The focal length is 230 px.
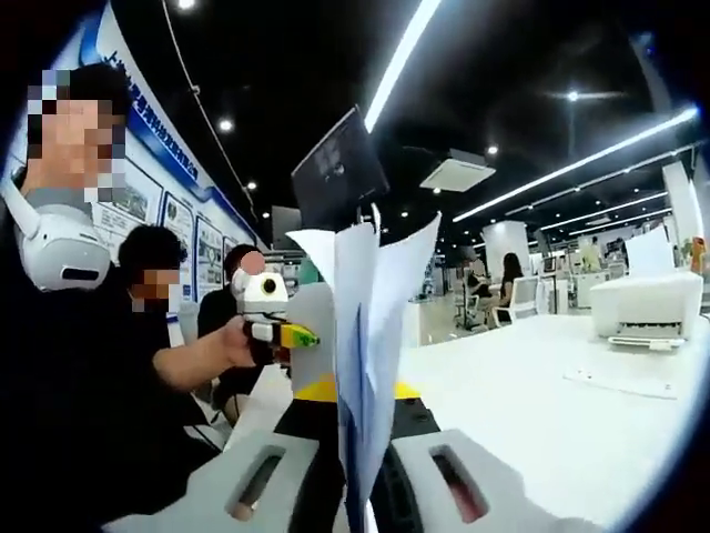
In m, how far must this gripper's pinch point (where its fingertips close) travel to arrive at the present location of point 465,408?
0.290

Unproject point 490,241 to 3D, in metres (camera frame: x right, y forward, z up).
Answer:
(3.502, 5.305, 0.730)

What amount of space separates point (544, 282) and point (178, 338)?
4695 millimetres

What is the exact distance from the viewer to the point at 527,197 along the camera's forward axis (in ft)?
14.255

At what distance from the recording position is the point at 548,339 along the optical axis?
1.678 feet

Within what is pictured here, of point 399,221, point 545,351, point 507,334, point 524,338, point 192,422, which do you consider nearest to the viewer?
point 192,422

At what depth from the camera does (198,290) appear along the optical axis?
225.4 centimetres

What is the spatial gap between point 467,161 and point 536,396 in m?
3.300

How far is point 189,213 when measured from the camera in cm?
204.9

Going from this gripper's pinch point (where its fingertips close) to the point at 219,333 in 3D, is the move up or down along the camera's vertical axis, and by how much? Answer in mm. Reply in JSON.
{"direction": "down", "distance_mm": 54}

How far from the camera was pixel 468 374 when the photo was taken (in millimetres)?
427

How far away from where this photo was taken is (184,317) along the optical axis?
1.059m

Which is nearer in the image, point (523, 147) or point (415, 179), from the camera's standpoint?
point (523, 147)

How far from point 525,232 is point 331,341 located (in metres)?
7.167

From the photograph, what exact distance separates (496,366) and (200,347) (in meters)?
0.615

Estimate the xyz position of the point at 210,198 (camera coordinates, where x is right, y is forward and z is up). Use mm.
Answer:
(-1972, 2621, 970)

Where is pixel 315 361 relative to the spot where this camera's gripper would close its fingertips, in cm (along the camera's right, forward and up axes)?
(-5.7, 12.0, -4.8)

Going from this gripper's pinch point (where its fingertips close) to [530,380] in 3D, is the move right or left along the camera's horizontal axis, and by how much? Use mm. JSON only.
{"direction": "right", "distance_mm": 329}

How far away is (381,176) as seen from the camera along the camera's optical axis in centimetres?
71.5

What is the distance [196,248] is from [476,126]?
12.552 ft

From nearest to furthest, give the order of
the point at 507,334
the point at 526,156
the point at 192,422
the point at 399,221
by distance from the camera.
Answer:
the point at 192,422
the point at 507,334
the point at 526,156
the point at 399,221

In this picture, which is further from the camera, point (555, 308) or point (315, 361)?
point (555, 308)

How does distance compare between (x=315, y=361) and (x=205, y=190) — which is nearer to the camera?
(x=315, y=361)

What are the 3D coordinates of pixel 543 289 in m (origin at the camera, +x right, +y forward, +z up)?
(2.816, 2.672, -0.294)

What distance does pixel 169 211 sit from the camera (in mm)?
1614

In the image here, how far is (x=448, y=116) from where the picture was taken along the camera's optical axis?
7.380 ft

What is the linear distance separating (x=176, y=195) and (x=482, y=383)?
2.624 m
